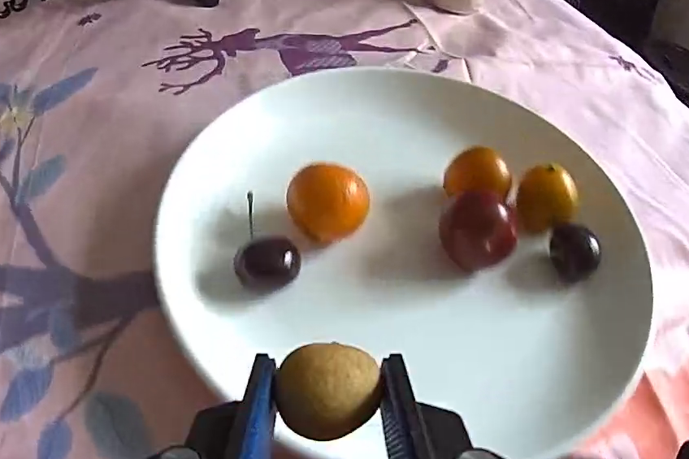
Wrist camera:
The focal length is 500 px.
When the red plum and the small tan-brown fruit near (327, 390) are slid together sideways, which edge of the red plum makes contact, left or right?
Left.

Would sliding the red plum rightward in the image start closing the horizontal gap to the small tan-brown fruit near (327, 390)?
No.

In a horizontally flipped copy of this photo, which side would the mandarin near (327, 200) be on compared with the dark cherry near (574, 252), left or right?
Right.

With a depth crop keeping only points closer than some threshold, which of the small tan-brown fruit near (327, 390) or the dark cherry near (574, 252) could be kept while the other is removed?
The small tan-brown fruit.

